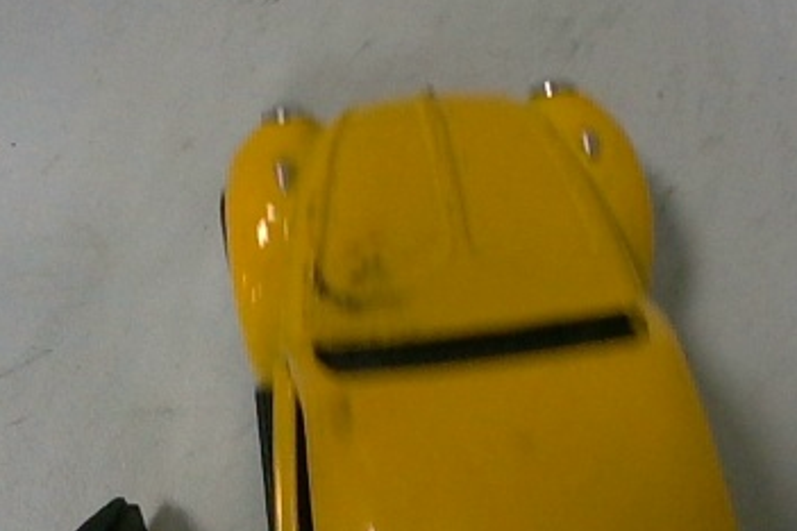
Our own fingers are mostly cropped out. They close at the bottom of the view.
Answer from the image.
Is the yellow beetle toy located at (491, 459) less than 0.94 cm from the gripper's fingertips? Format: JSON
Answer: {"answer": false}
